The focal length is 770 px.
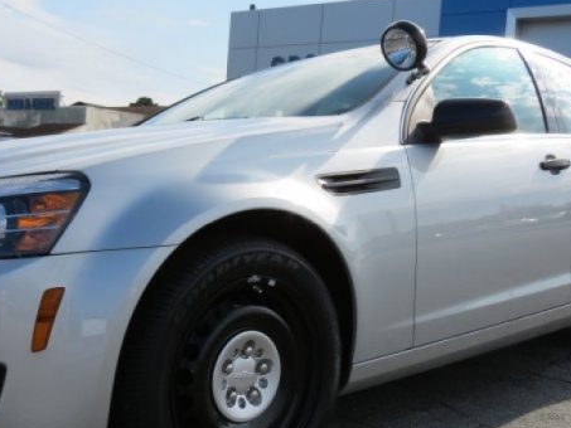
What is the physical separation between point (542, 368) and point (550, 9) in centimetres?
2006

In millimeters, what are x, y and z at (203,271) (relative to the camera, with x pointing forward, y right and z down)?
(2063, -223, 155)

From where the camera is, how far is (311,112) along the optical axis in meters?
2.81

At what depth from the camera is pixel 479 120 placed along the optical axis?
8.88 feet

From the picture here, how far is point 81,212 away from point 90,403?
49cm

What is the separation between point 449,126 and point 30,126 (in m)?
49.3

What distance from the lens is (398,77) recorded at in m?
2.92

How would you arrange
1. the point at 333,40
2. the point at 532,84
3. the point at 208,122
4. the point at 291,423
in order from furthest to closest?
the point at 333,40 → the point at 532,84 → the point at 208,122 → the point at 291,423

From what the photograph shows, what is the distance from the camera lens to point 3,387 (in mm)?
1842

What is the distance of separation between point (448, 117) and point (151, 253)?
1258 millimetres

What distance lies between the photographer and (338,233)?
242 centimetres

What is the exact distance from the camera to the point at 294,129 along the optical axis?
2.51 m

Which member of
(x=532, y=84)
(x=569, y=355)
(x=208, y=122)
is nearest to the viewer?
(x=208, y=122)

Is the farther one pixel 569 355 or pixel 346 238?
pixel 569 355

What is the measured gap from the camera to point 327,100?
2.90 metres

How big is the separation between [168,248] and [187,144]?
0.40 metres

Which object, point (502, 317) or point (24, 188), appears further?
point (502, 317)

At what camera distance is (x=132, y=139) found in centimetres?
241

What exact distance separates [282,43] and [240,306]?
1122 inches

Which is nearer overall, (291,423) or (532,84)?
(291,423)

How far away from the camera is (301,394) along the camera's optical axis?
240 centimetres

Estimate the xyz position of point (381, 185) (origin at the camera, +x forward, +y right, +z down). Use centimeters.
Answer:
(260, 32, -9)

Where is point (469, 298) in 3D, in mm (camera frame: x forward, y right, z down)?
(2929, 686, 319)
